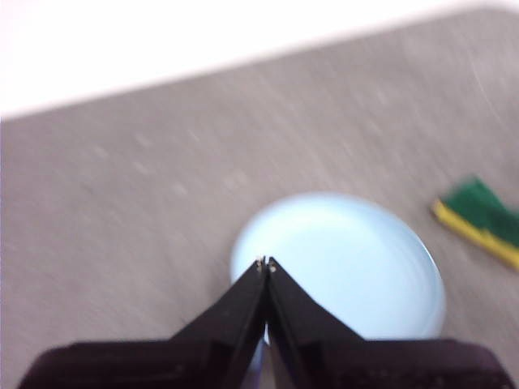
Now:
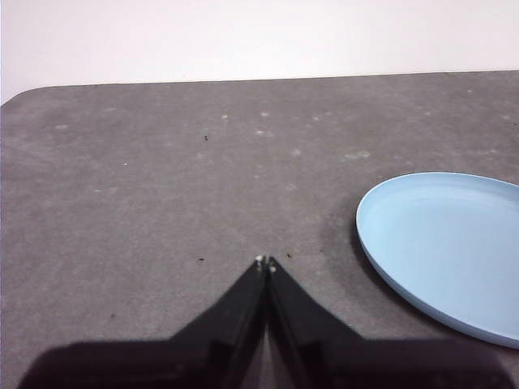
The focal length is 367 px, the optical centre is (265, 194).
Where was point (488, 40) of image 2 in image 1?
[345, 11]
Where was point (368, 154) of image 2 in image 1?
[245, 176]
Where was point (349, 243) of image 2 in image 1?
hidden
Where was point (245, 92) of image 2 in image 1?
[119, 110]
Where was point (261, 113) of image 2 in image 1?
[139, 138]
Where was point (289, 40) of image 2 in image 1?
[153, 43]
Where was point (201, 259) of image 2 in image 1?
hidden
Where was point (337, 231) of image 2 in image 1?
[221, 278]
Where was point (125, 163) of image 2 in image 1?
[5, 241]
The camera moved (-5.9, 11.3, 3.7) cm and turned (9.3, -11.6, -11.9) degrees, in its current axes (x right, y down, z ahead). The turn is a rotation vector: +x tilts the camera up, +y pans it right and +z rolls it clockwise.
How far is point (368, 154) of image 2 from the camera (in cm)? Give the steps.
In image 1: (245, 176)
Lens distortion: small
With the camera's turn undone = (245, 176) rotated by (-9.3, 11.6, 11.9) degrees = (317, 240)
Parallax in y = 240 − 154 = 86 px
Pixels from centre = 240 − 194 = 46 px
Depth = (focal length × move down − pixels from centre × move ahead) / parallax = (367 × 11.3 − 46 × 3.7) / 86 = (4147.1 − 170.2) / 86 = 3976.9 / 86 = 46.2 cm
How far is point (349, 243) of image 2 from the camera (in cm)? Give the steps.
In image 1: hidden, so can't triangulate
Depth ≈ 32.2 cm
